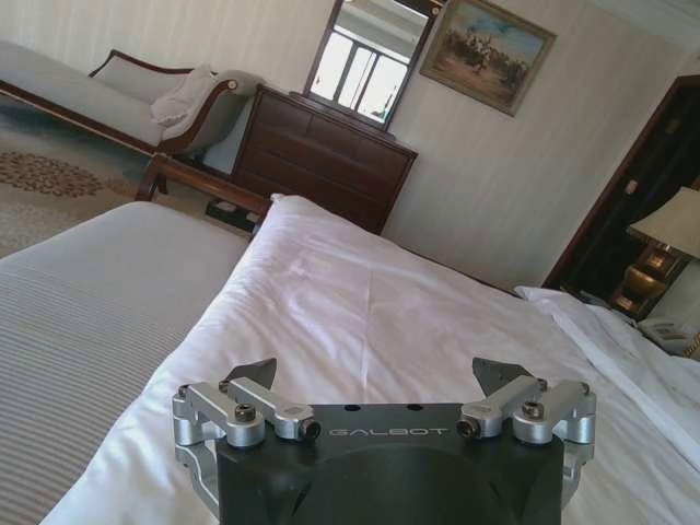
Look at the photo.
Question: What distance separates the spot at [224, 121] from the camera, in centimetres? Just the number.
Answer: 299.8

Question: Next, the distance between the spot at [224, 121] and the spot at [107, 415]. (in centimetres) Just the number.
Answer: 266.8

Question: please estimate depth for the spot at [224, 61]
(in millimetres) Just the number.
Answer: 3210

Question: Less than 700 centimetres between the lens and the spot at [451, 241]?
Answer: Yes

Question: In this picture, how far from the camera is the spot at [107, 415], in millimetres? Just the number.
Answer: 698

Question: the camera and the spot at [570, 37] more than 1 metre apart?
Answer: Yes

